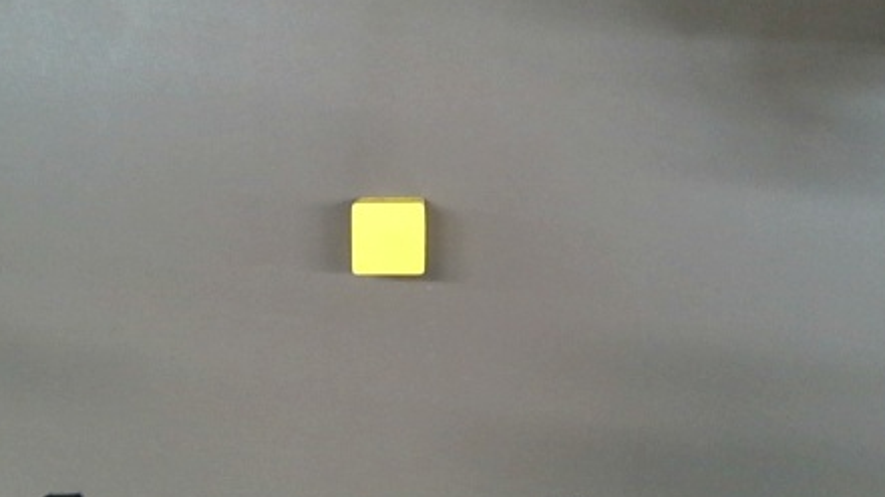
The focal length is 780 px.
[request] Edge to edge, how wide is the yellow block seen at (389, 224) (cm)? Format: JSON
[reply] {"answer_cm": 4.9}
